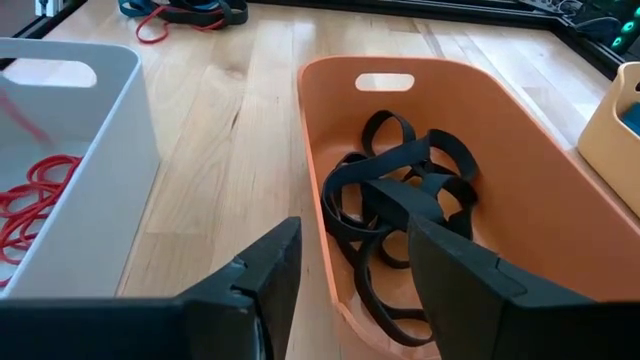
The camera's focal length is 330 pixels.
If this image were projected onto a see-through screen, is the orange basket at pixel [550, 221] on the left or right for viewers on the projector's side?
right

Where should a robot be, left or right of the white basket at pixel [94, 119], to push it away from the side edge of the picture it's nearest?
left

